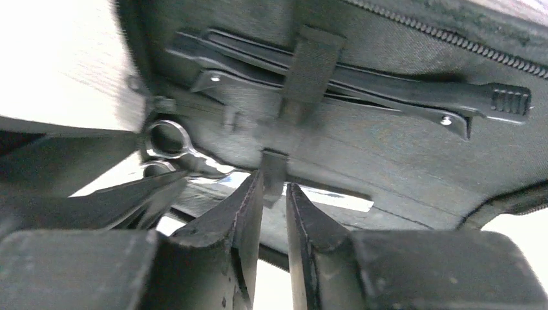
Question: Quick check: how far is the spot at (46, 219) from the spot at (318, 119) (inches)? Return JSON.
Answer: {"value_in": 4.5}

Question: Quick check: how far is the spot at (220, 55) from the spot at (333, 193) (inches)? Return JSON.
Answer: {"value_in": 4.2}

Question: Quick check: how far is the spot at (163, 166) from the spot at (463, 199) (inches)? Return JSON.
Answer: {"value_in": 7.2}

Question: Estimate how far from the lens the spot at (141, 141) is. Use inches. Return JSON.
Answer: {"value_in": 6.9}

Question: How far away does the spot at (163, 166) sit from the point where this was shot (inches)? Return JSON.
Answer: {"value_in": 7.0}

